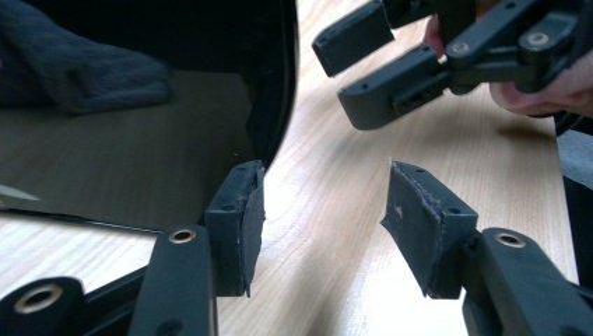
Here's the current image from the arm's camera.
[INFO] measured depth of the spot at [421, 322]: 12cm
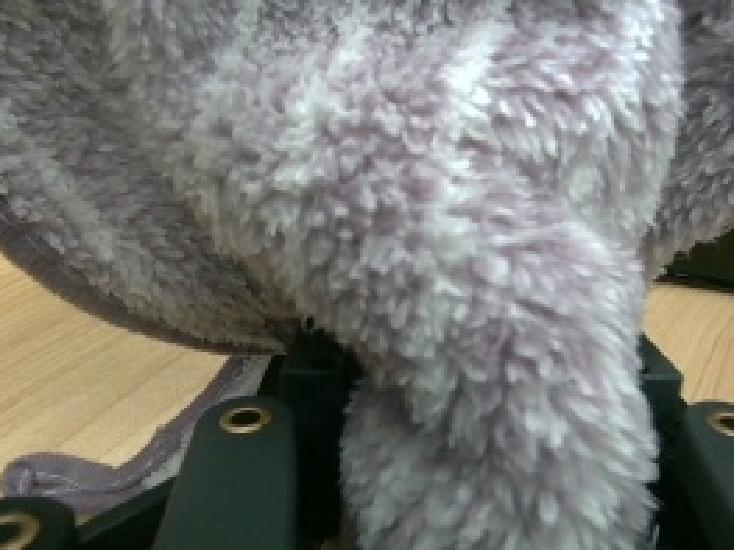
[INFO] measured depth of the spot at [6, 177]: 7cm
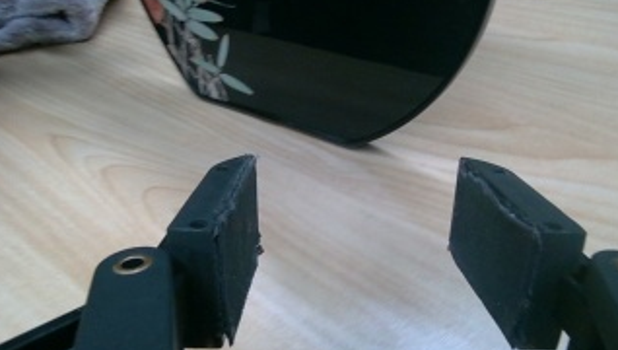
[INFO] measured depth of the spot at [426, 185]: 18cm
